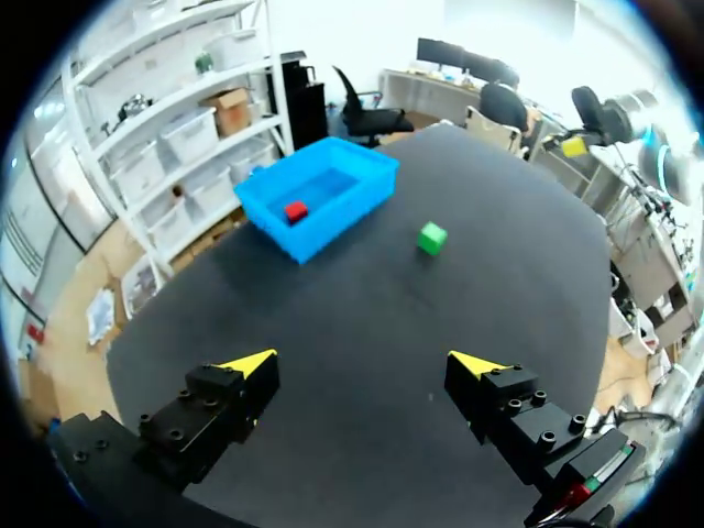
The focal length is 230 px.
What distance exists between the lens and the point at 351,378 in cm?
23.5

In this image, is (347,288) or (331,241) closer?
(347,288)

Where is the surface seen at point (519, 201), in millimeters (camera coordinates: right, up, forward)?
(368, 157, 434)

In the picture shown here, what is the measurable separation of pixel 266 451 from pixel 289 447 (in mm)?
28

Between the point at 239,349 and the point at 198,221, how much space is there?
133.1 cm

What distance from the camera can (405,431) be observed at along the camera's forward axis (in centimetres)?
20.1

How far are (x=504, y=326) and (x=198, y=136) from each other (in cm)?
137.1

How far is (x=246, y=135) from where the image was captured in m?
1.063

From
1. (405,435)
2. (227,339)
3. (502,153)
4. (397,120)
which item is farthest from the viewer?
(397,120)

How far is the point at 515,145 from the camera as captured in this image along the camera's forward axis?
1264mm

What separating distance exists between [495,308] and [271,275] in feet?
1.052

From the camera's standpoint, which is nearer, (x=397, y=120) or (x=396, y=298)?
(x=396, y=298)

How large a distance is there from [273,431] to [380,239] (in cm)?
29.9

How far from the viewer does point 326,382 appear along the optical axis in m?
0.232

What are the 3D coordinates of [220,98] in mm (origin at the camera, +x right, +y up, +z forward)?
(-733, 886, 786)

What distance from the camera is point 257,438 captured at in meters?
0.188

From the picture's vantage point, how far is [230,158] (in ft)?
4.078

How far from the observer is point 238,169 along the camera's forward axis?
1180mm

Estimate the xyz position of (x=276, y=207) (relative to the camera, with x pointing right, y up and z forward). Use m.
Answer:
(-0.152, 0.111, 0.385)

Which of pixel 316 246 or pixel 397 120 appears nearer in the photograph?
pixel 316 246

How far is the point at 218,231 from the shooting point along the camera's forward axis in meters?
1.290

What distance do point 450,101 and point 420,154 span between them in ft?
8.662

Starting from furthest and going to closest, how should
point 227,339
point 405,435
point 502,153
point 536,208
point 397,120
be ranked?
1. point 397,120
2. point 502,153
3. point 536,208
4. point 227,339
5. point 405,435
